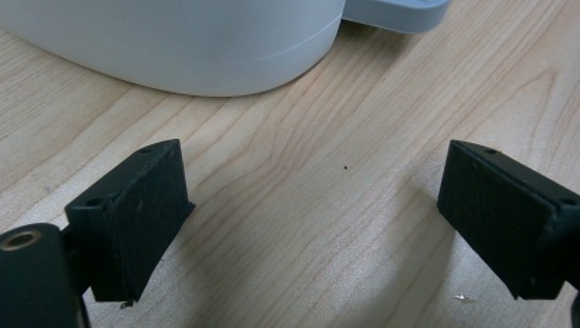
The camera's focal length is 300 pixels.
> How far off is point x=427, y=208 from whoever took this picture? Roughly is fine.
Approximately 4 inches.
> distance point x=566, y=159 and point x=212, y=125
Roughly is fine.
Estimated: 5 inches.
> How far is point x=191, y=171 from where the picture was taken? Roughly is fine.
Estimated at 4 inches.
